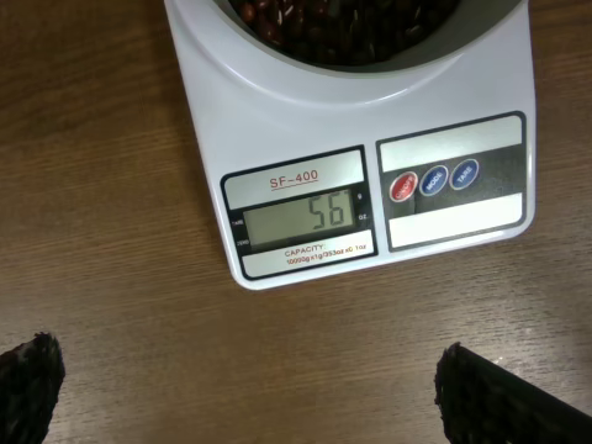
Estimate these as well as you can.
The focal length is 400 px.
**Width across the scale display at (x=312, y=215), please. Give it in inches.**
approximately 0.7 inches

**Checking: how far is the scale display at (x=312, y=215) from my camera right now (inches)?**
approximately 7.6 inches

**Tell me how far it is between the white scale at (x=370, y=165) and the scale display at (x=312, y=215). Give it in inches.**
approximately 1.4 inches

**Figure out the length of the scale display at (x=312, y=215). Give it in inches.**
approximately 2.0 inches

